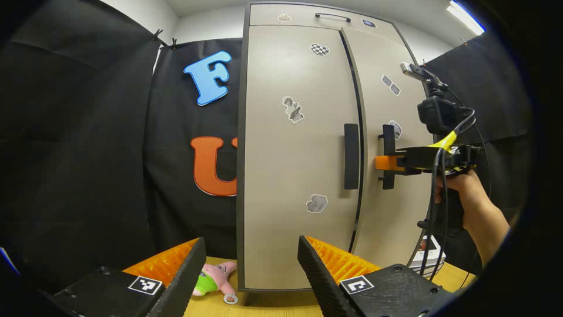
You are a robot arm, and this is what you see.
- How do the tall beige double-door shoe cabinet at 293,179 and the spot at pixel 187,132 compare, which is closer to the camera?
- the tall beige double-door shoe cabinet at 293,179
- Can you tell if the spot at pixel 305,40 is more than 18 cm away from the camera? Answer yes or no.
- yes
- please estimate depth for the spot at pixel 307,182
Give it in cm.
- roughly 38.1 cm
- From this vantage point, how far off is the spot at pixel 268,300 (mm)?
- roughly 406 mm
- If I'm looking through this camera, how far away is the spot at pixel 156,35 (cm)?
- roughly 65.8 cm
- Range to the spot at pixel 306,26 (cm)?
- roughly 39.2 cm
